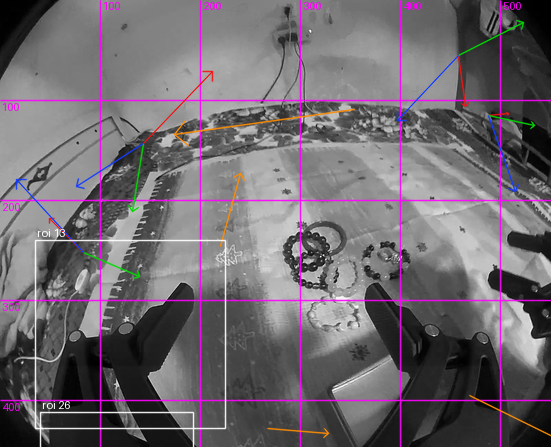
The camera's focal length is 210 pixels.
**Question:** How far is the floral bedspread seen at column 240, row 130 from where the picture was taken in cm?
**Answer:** Looks like 78.9cm.

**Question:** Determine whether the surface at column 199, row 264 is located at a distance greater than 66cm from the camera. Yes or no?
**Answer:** No

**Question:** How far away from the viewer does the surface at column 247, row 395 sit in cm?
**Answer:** Roughly 16.2cm.

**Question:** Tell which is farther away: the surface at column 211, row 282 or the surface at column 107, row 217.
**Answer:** The surface at column 107, row 217 is the more distant one.

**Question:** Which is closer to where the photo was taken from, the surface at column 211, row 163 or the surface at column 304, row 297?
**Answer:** Should be the surface at column 304, row 297.

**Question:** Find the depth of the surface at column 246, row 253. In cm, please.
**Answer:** The depth is 32.7cm.

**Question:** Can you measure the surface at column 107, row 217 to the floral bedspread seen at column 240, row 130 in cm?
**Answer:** 59.5cm

